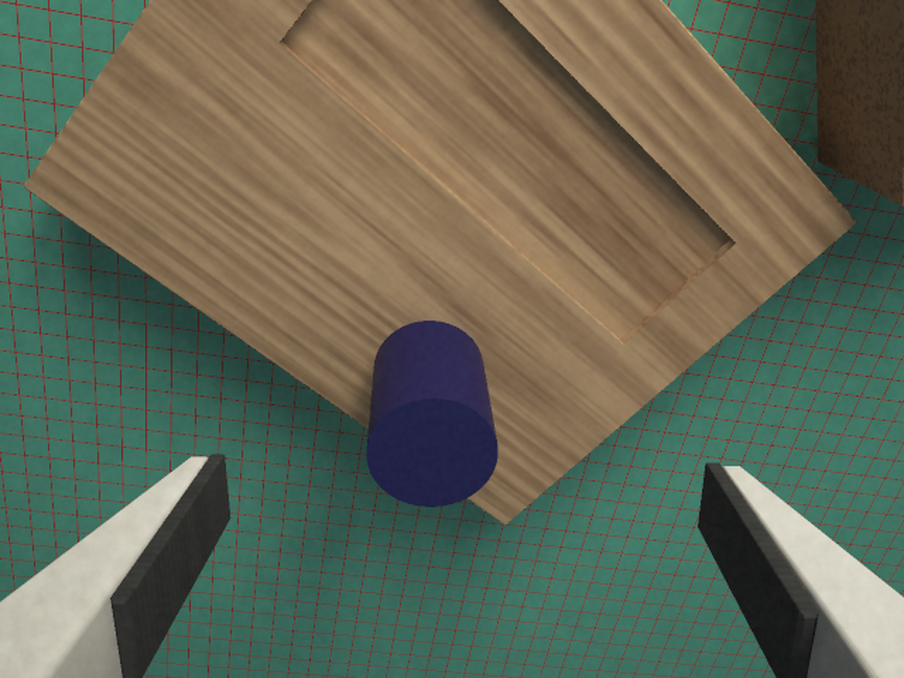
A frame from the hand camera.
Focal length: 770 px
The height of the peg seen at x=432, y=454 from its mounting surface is 5 centimetres.
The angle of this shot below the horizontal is 63 degrees.
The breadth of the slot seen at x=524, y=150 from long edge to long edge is 4 centimetres.
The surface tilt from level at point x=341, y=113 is 0 degrees.
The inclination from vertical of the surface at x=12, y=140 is 90 degrees.
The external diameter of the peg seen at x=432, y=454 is 3 centimetres.
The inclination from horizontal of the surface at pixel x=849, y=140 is 90 degrees.
